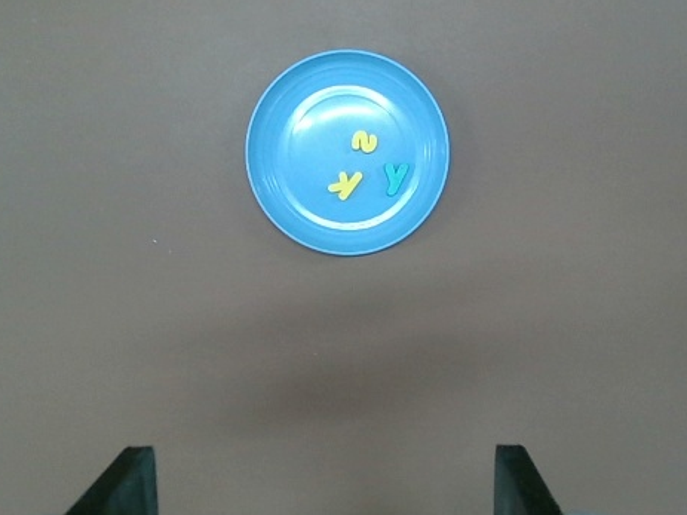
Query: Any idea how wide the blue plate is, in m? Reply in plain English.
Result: That'd be about 0.199 meters.
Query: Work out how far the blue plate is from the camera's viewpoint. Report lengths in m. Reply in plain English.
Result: Its depth is about 0.577 meters.
